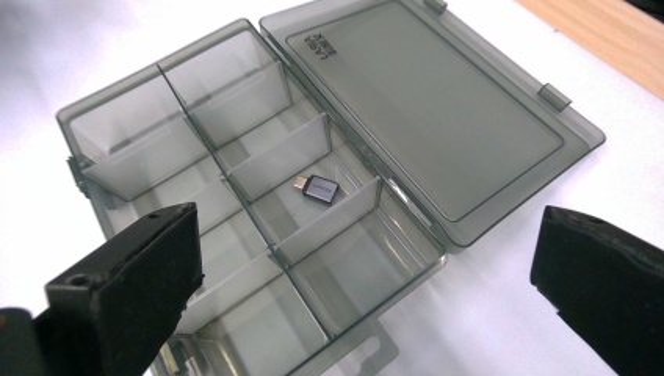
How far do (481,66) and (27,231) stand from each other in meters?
0.32

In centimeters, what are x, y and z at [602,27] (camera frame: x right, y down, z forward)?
(21.5, -12.7, 26.8)

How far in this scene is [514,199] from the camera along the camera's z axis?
0.20 metres

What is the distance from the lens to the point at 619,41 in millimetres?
261

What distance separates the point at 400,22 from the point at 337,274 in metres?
0.20

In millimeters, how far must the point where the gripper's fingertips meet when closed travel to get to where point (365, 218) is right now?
93

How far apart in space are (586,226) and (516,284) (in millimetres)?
131

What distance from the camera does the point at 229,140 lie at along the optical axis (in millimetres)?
230

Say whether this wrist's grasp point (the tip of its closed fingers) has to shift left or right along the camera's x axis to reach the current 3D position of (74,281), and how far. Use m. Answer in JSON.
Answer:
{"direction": "left", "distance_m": 0.051}

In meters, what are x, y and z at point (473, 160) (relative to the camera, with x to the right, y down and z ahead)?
(0.090, -0.017, 0.214)

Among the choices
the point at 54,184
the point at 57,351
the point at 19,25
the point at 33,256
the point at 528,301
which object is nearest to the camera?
the point at 57,351

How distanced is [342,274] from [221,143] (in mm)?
117

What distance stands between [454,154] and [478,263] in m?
0.07

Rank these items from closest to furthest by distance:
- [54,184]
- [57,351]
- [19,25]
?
[57,351] < [54,184] < [19,25]

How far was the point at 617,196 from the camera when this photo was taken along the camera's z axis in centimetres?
20.2

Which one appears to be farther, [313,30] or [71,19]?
[71,19]

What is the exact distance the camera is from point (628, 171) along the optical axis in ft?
0.68

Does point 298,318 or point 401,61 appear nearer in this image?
point 298,318

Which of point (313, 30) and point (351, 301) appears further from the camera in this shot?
point (313, 30)

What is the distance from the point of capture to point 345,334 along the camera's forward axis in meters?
0.14

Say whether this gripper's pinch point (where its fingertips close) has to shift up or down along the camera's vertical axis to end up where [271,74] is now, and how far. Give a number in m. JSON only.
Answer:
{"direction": "up", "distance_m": 0.076}

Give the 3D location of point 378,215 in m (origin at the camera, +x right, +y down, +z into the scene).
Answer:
(0.028, 0.016, 0.204)

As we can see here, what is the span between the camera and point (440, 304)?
7.22 inches

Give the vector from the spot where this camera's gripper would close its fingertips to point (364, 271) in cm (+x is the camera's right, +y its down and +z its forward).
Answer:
(0.9, 4.1, 7.9)

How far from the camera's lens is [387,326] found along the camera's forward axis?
18.1 centimetres

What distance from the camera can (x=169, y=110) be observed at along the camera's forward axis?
23.9 cm

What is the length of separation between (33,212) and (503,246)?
0.29m
